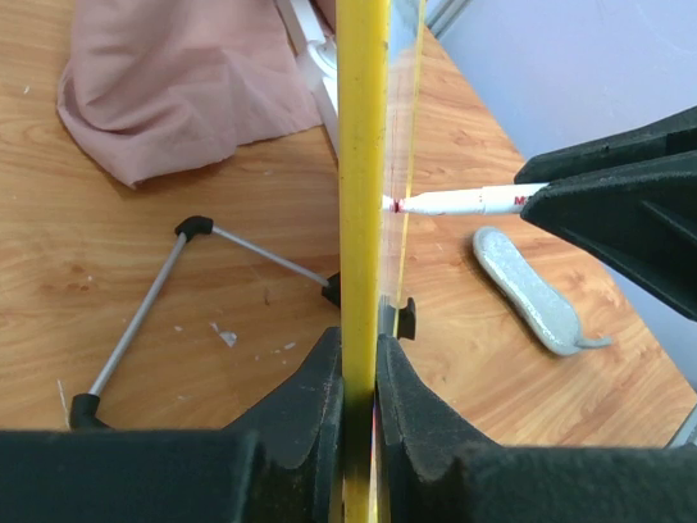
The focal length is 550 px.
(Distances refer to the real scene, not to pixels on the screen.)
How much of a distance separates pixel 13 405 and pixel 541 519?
0.841 ft

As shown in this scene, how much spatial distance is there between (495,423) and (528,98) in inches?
25.30

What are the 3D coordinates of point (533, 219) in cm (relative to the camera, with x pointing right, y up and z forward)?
(6.2, 1.4, 18.4)

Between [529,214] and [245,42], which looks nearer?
[529,214]

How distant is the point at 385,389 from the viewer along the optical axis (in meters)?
0.099

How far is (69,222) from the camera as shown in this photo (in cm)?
29.9

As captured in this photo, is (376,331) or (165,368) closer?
(376,331)

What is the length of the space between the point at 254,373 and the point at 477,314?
0.810 ft

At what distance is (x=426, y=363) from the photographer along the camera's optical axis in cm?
40.8

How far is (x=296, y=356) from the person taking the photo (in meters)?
0.337

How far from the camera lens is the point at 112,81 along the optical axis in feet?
1.145

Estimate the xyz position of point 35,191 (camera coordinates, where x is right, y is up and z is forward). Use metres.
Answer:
(-0.167, 0.037, 0.298)

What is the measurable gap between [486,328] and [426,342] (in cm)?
9.0

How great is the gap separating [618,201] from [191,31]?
0.364 meters

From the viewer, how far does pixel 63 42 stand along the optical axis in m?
0.377

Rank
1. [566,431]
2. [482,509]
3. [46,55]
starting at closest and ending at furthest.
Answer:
[482,509] < [46,55] < [566,431]

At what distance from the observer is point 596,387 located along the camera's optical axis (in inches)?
21.43

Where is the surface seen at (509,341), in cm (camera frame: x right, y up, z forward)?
(14.6, -7.3, 49.6)

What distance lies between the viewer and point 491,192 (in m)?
0.187

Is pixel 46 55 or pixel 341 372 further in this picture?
pixel 46 55

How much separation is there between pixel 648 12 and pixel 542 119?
201mm

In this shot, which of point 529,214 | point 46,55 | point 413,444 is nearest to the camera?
point 413,444

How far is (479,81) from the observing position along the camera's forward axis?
94.7 cm
